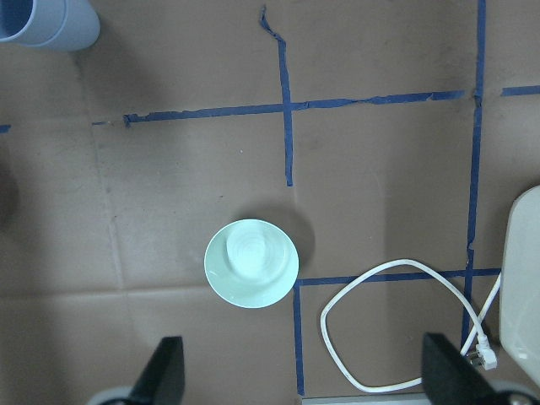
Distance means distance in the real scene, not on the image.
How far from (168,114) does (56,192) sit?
188 millimetres

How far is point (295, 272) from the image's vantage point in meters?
0.492

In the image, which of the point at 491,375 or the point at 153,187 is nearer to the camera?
the point at 153,187

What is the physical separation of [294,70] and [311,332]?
0.360m

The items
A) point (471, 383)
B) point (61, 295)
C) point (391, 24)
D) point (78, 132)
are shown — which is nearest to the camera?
point (471, 383)

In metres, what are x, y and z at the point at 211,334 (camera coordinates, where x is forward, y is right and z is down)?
(0.564, -0.092, 0.195)

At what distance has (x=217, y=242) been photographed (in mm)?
505

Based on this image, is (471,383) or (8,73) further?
(8,73)

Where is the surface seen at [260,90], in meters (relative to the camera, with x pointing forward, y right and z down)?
(0.483, -0.018, -0.135)

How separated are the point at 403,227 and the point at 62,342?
519 millimetres

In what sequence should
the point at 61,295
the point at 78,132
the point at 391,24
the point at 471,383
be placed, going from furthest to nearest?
the point at 61,295, the point at 78,132, the point at 391,24, the point at 471,383

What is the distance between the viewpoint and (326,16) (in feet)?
1.512

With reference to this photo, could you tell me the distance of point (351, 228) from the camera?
0.522m

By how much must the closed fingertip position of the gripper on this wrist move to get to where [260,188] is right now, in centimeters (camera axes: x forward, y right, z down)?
(35.2, -3.0, -7.5)

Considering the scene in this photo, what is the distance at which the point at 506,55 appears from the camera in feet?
1.531

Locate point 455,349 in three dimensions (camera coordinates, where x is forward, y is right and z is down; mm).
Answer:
(130, 60, 50)

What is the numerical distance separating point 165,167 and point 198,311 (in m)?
0.210

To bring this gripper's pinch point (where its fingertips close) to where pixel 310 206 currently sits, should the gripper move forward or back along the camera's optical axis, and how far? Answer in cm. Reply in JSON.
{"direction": "forward", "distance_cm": 35.6}

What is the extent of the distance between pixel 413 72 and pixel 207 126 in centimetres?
26.3

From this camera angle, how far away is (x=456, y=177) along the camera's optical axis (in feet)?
1.650

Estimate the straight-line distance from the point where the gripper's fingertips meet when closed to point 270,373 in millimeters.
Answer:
462

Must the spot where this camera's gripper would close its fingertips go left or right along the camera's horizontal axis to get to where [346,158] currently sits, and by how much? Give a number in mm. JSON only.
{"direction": "right", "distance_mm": 81}

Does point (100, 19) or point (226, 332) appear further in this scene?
point (226, 332)

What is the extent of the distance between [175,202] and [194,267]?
0.094 metres

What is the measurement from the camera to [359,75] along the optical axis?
1.562 ft

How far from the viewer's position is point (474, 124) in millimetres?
487

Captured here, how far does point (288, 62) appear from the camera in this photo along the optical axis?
0.474 metres
